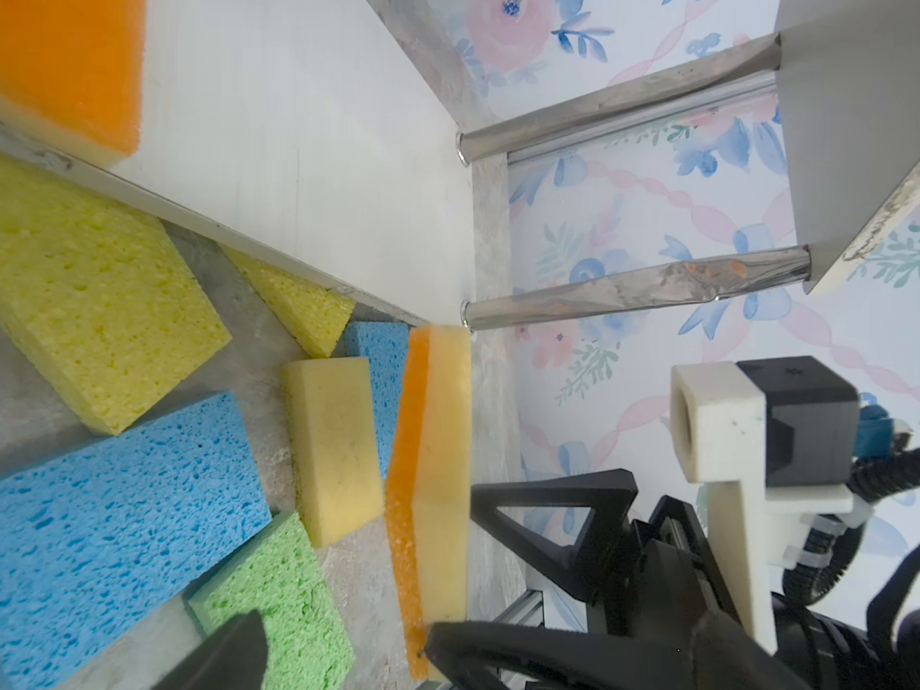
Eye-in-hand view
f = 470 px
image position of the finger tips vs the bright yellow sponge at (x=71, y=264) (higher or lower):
lower
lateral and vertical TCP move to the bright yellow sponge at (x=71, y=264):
168 mm to the left, 35 mm up
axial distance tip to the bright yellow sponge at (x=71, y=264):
128 mm
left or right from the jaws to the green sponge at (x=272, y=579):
left
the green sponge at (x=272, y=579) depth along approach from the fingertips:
125 mm
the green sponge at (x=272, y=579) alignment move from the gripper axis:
118 mm to the left, 135 mm down
